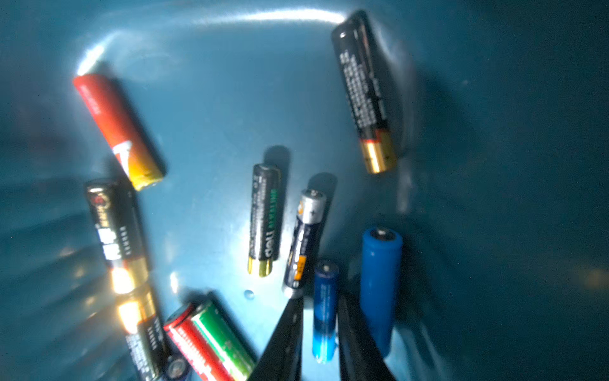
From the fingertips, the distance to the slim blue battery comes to 0.4 inches.
